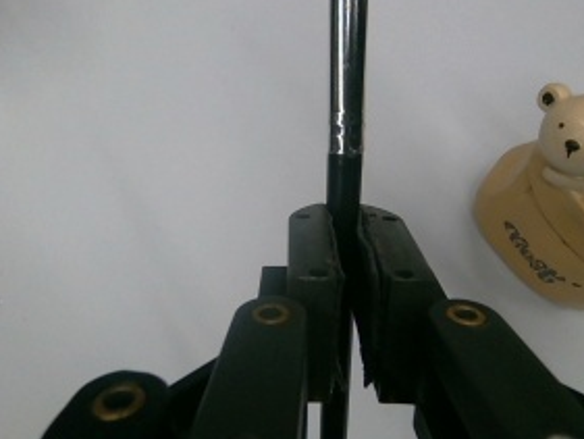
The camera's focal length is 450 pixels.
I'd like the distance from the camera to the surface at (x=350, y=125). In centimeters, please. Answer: Roughly 9.0 cm
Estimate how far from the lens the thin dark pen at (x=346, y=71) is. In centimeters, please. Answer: Roughly 8.7 cm
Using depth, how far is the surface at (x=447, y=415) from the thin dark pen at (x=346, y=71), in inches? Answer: Roughly 2.4 in
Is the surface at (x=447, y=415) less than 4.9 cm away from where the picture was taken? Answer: No
